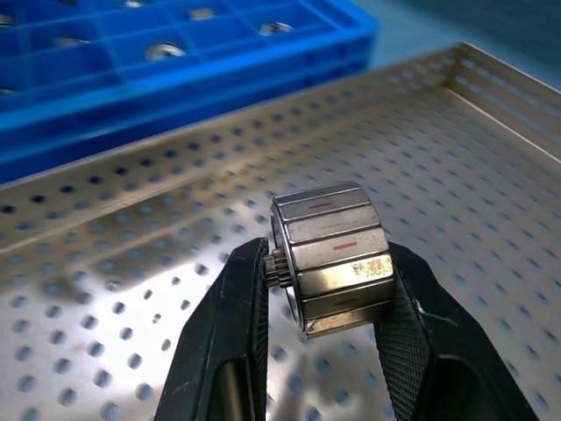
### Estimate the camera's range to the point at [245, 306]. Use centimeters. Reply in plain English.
The photo places the point at [245, 306] at a depth of 6.7 cm.

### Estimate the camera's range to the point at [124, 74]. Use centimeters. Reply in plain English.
The photo places the point at [124, 74] at a depth of 24.5 cm.

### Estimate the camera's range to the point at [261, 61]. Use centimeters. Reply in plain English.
The photo places the point at [261, 61] at a depth of 22.1 cm.

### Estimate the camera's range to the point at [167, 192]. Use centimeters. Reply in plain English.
The photo places the point at [167, 192] at a depth of 22.0 cm.

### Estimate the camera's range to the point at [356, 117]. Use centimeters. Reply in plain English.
The photo places the point at [356, 117] at a depth of 27.2 cm.

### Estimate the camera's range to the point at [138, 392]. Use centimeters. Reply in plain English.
The photo places the point at [138, 392] at a depth of 15.2 cm.

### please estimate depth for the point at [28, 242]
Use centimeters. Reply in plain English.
The point at [28, 242] sits 19.4 cm from the camera.

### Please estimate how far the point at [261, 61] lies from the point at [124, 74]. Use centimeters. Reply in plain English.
Taking depth into account, the point at [261, 61] and the point at [124, 74] are 10.2 cm apart.

